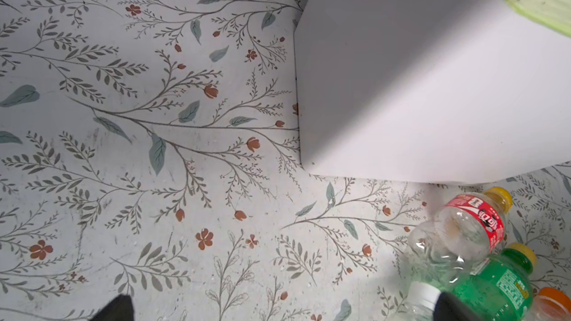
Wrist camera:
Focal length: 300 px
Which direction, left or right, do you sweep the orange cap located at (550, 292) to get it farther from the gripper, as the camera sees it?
Right
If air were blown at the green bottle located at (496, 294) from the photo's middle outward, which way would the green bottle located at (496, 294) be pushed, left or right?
Right
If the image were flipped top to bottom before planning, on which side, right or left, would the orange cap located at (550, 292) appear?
Right
